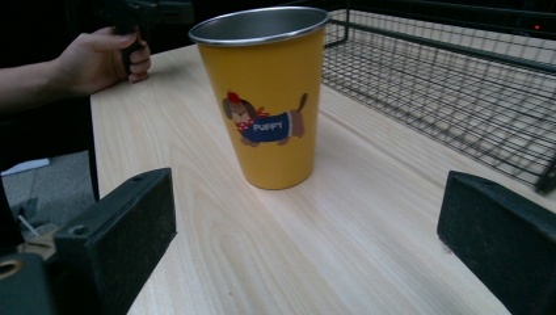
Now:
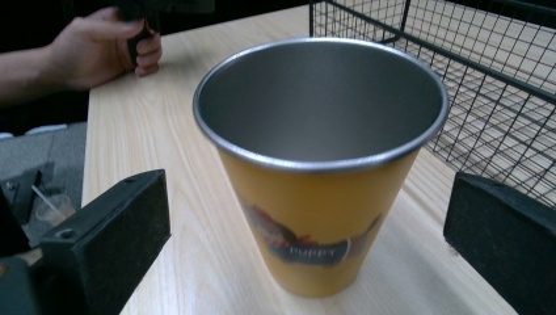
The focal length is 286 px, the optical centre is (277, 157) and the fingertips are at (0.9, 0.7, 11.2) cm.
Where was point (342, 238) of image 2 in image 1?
[284, 111]
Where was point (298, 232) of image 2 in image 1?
[256, 106]
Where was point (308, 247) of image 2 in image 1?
[264, 120]
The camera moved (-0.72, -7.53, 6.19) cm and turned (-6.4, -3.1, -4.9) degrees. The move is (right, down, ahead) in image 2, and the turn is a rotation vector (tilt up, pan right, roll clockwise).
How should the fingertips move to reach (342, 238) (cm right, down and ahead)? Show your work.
Match in image 1: (284, 111)
Lens distortion: small
With the camera's turn undone = (284, 111) rotated by (6.4, 3.1, 4.9) degrees = (305, 79)
Parallax in y = 79 - 238 = -159 px
Pixels from centre = 79 - 157 = -78 px
Depth = (focal length * move down - pixels from centre * move ahead) / parallax = (286 * (-7.53) - (-78) * 6.19) / (-159) = (-2153.58 - (-482.82)) / (-159) = -1670.76 / (-159) = 10.5 cm
Right of the camera = (x - centre x) * depth / focal length = (342 - 277) * 10.5 / 286 = 2.4 cm
Down from the camera = (y - centre y) * depth / focal length = (238 - 157) * 10.5 / 286 = 3.0 cm
From the fingertips = (right, down, depth) - fingertips = (2.4, 3.0, 10.5) - (0.9, 0.7, 11.2) = (1.5, 2.3, -0.7) cm
Between the fingers? no
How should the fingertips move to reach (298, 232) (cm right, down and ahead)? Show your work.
Match in image 1: (256, 106)
Lens distortion: small
With the camera's turn undone = (256, 106) rotated by (6.4, 3.1, 4.9) degrees = (277, 71)
Parallax in y = 71 - 232 = -161 px
Pixels from centre = 71 - 157 = -86 px
Depth = (focal length * move down - pixels from centre * move ahead) / parallax = (286 * (-7.53) - (-86) * 6.19) / (-161) = (-2153.58 - (-532.34)) / (-161) = -1621.24 / (-161) = 10.1 cm
Right of the camera = (x - centre x) * depth / focal length = (298 - 277) * 10.1 / 286 = 0.7 cm
Down from the camera = (y - centre y) * depth / focal length = (232 - 157) * 10.1 / 286 = 2.6 cm
From the fingertips = (right, down, depth) - fingertips = (0.7, 2.6, 10.1) - (0.9, 0.7, 11.2) = (-0.2, 1.9, -1.1) cm
Between the fingers? maybe
